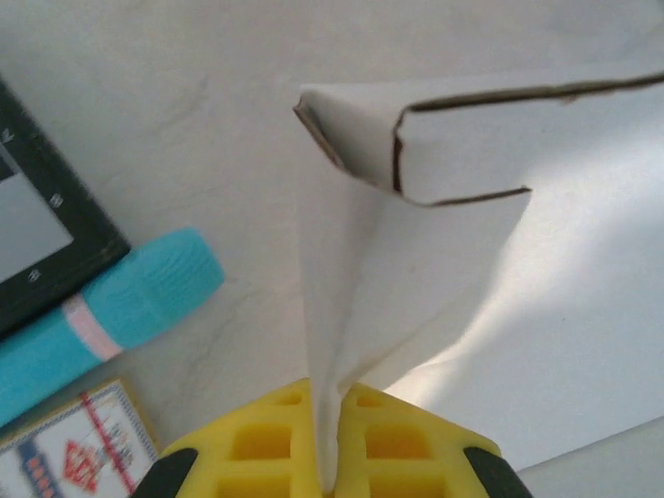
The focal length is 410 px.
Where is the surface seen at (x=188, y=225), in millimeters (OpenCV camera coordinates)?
(-83, -15, 246)

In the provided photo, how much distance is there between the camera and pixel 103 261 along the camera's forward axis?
0.188m

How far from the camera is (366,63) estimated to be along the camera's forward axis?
1.058ft

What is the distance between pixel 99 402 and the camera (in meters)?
0.192

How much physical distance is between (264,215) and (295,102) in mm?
91

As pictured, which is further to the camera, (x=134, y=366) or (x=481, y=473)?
(x=134, y=366)

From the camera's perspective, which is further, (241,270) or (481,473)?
(241,270)

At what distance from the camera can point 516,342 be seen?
0.403 feet

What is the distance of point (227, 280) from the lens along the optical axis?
245 millimetres

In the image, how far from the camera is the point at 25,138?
193mm

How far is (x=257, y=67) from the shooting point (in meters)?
0.291

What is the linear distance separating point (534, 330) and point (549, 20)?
420mm

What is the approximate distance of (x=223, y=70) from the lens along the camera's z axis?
282 mm

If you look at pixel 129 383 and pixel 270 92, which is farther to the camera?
pixel 270 92

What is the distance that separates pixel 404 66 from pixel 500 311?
10.87 inches

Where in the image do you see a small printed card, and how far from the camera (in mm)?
[73, 446], 185 mm

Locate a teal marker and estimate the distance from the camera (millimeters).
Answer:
[135, 296], 186 millimeters

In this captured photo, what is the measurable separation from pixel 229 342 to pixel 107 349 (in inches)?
2.62

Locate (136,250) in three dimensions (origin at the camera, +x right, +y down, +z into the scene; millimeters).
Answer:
(-93, 0, 198)
